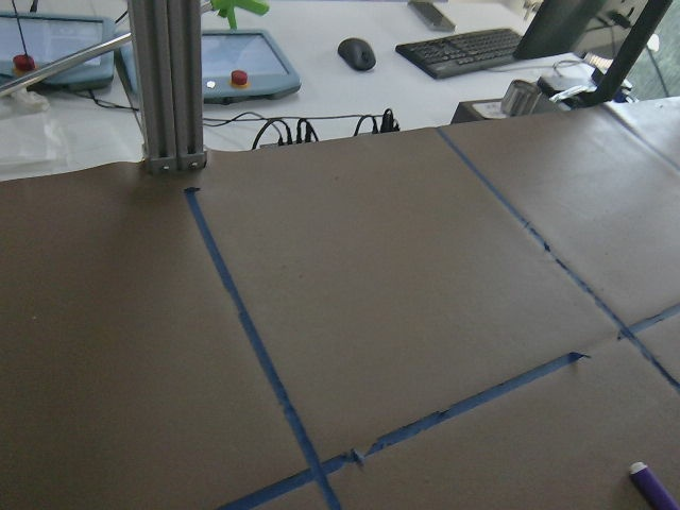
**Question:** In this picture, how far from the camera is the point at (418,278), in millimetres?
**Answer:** 552

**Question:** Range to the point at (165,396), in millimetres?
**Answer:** 407

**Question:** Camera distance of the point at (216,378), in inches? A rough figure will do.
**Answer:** 17

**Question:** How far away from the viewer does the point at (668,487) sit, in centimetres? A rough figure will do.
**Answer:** 45

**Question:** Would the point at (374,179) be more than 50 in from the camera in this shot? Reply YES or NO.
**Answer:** NO

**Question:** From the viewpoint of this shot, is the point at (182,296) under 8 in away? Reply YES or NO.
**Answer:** NO

